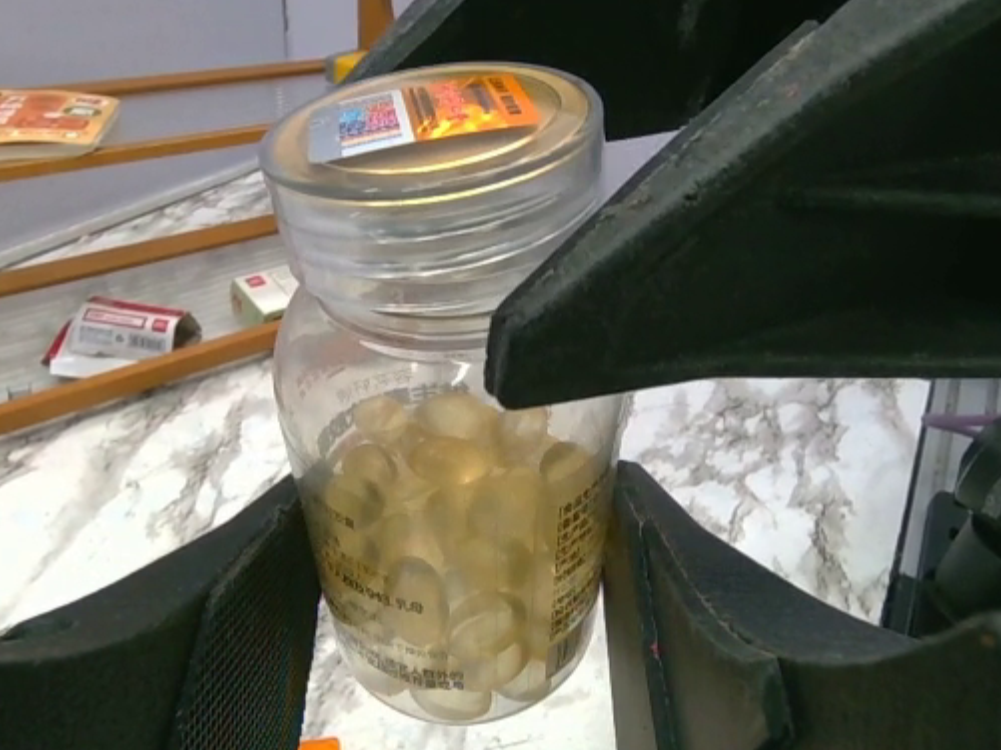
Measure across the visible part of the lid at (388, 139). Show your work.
Physical size ~ 3.8 cm
Opposite edges: (260, 159), (598, 107)
Size in pixels = sqrt((598 - 260)**2 + (159 - 107)**2) = 342 px
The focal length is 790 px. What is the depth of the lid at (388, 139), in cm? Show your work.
Depth = focal length * physical size / size in pixels = 790 * 3.8 / 342 = 8.8 cm
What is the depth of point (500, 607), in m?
0.11
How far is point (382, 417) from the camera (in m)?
0.10
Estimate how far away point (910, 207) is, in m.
0.08
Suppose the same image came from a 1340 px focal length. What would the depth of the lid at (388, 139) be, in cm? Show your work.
Depth = focal length * physical size / size in pixels = 1340 * 3.8 / 342 = 14.9 cm
